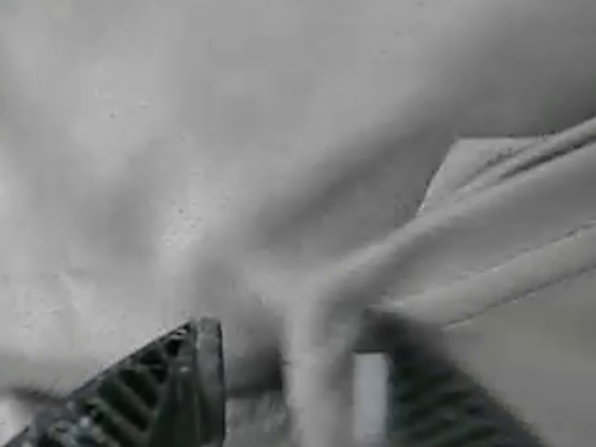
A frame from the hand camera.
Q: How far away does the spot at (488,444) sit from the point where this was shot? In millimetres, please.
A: The camera sees the spot at (488,444) at a depth of 115 millimetres.
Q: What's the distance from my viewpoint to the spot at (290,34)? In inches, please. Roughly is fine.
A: The distance from the camera to the spot at (290,34) is 5 inches.
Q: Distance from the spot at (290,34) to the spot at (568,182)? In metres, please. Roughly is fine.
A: The direct distance between the spot at (568,182) and the spot at (290,34) works out to 0.05 metres.
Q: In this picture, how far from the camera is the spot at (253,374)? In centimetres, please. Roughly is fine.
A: The distance between the lens and the spot at (253,374) is 16 centimetres.
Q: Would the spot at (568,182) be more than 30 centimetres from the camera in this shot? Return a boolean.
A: False
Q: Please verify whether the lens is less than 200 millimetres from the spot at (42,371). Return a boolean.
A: True
